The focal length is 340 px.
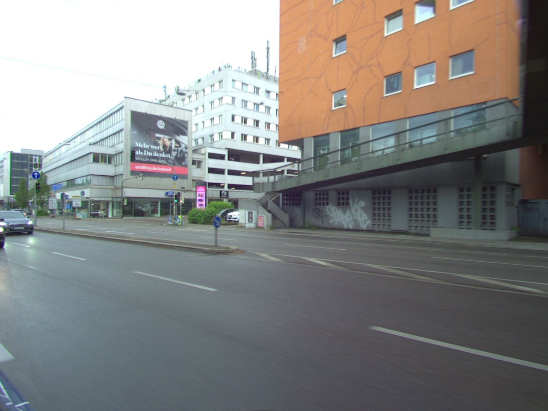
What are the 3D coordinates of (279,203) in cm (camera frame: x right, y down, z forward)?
(47, -18, 3171)

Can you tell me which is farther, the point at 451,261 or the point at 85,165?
the point at 85,165

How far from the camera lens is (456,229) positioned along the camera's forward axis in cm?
1873

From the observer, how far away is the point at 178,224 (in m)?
32.4

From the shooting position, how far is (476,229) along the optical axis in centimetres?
1841

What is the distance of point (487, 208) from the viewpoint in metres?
19.0

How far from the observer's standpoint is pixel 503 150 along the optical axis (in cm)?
1753

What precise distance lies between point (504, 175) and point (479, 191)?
1.40 meters

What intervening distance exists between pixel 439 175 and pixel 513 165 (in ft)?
11.8

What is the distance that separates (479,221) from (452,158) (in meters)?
3.53

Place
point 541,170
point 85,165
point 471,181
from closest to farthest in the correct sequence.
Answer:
point 471,181, point 541,170, point 85,165

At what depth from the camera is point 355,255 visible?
11094 mm

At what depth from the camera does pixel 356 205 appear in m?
24.8

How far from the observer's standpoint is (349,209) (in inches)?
995

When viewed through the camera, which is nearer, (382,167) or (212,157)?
(382,167)

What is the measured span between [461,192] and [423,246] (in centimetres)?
668

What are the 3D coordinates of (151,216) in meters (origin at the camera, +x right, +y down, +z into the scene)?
(-21.71, 1.88, 59.81)

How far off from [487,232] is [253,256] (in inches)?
529

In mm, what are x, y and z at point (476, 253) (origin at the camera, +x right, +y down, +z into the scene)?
(7114, 1649, 12203)

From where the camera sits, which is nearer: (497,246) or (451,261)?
(451,261)

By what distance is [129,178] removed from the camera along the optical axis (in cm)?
5349

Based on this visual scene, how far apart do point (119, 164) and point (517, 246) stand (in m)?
54.7

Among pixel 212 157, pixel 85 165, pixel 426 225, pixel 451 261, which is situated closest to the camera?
pixel 451 261
